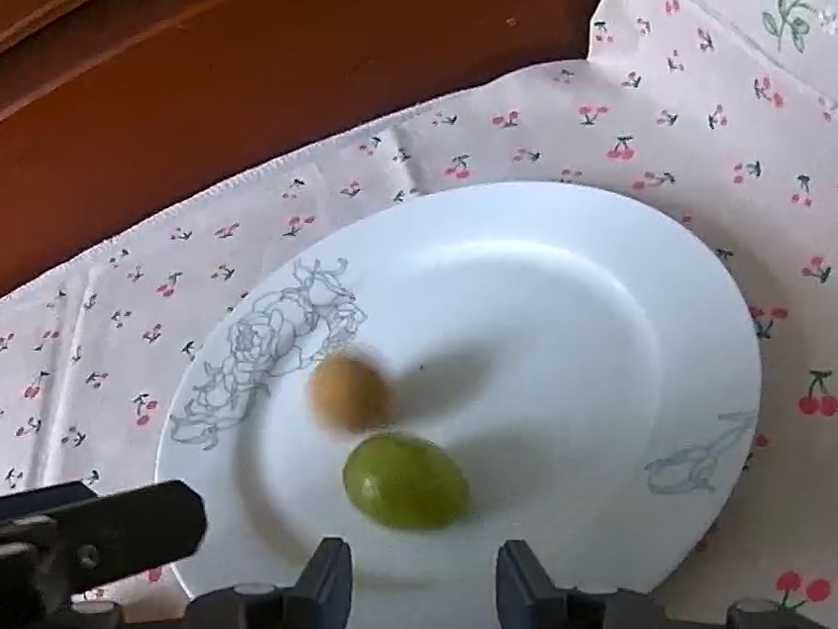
**To get to the brown wooden cabinet near <250, 4>, must the white plate near <575, 270> move right or left in the picture?**
Left.

**where is the green fruit near <405, 480> relative to the tan round fruit near <347, 390> in camera left/right, up/down, forward/back terms?**
Right: 2.0 centimeters; down: 2.5 centimeters; back: 3.9 centimeters.

**The gripper's maximum opening is 4.8 centimeters. Is the tan round fruit near <347, 390> narrow enough to go between the fingers?**
Yep.

**Given the brown wooden cabinet near <250, 4>, is the green fruit near <405, 480> down or up from it in the picture?**
Down.

